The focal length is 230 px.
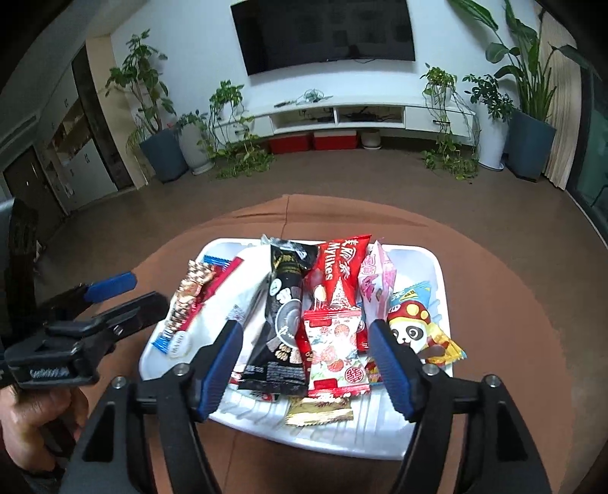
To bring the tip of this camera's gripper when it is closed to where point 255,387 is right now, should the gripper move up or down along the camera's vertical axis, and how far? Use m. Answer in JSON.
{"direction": "down", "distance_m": 0.055}

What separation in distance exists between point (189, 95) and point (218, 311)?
7.271 feet

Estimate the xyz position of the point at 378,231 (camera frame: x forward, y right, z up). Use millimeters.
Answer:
(295, 96, 42)

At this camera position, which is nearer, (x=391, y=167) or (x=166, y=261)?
(x=166, y=261)

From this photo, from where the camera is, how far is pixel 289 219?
0.338m

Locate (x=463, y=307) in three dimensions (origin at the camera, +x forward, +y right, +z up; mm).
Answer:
(198, 164, -46)

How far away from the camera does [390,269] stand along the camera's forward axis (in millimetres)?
175

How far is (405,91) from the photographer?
1267 millimetres

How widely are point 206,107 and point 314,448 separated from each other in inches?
88.36

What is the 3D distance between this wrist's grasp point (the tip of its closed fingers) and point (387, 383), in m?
0.058

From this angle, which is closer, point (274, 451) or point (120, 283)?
point (274, 451)

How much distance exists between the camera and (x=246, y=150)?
63.60 inches

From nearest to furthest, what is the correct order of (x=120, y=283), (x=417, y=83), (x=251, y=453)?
(x=251, y=453) < (x=120, y=283) < (x=417, y=83)

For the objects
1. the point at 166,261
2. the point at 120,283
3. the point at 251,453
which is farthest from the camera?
the point at 166,261

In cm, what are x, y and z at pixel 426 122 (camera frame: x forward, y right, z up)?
(117.4, 79.6, 92.4)

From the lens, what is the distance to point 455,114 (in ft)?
3.468

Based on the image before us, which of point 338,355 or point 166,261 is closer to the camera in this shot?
point 338,355

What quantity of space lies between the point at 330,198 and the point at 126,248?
166.7 centimetres

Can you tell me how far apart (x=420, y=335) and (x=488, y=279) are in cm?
15.4

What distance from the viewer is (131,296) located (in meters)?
0.285

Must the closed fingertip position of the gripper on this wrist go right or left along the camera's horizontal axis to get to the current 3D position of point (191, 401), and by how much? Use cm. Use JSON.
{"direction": "left", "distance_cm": 3.9}

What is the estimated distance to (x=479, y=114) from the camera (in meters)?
1.003

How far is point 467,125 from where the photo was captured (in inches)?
42.39

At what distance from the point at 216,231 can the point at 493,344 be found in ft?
1.309

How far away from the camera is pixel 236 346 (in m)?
0.100

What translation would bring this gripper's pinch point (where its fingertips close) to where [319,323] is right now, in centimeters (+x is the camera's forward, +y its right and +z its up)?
(4.7, 1.0, -1.0)

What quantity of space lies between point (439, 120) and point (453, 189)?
50.8 cm
